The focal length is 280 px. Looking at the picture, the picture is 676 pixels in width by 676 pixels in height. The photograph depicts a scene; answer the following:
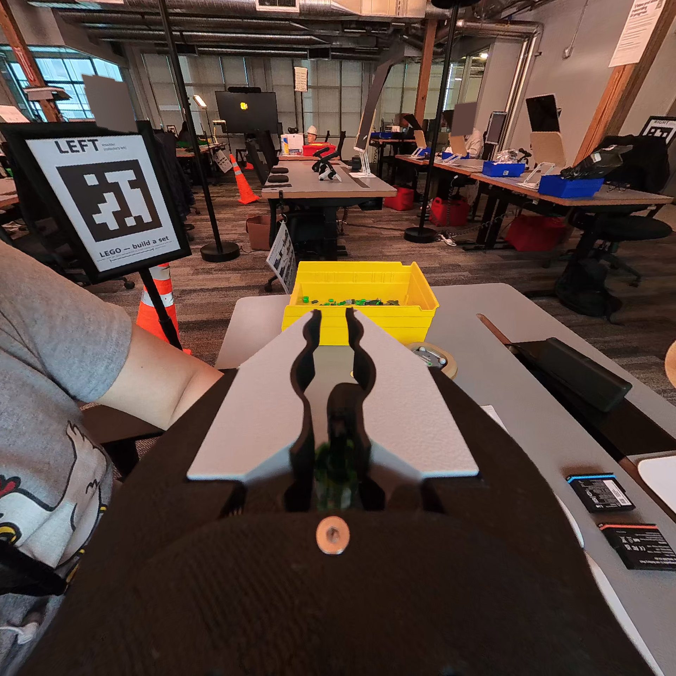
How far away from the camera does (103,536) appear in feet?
0.18

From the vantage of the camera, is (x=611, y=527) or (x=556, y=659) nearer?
(x=556, y=659)

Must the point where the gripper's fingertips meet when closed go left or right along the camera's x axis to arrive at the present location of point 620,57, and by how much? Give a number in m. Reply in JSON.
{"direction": "right", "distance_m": 2.315}

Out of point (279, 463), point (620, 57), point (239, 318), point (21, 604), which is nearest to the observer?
point (279, 463)

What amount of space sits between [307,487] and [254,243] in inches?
122.61

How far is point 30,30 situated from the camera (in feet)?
14.82

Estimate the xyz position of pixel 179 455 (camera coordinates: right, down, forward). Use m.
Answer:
(-0.038, 0.028, 0.068)

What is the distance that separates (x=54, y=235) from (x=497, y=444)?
253.4cm

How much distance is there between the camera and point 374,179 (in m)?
1.94

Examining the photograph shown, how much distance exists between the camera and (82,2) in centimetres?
422.9

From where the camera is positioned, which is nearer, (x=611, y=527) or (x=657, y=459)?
(x=611, y=527)

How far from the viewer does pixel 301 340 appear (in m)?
0.11

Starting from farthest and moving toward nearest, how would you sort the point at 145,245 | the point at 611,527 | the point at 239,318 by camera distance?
the point at 145,245
the point at 239,318
the point at 611,527

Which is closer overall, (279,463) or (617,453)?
(279,463)

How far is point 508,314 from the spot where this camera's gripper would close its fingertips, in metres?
0.67

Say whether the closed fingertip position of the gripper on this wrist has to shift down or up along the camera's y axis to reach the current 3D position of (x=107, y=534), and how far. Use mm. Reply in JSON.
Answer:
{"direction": "down", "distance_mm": 50}

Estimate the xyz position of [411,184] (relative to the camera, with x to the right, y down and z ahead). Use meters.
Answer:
(1.210, -2.534, 4.677)

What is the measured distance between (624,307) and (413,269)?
241.4cm

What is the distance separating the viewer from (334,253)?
6.072ft

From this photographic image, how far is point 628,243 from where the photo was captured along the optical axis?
3.24 metres

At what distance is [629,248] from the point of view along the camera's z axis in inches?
122.65

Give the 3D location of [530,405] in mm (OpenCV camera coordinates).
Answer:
(311, 109, 459)

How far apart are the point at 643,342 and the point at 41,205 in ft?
12.17

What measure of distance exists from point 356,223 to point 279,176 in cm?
217.6

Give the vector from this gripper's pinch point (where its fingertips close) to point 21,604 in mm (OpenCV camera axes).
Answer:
(-257, 231, 79)

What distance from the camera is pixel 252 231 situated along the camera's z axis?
2910 millimetres

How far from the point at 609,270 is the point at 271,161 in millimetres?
3555
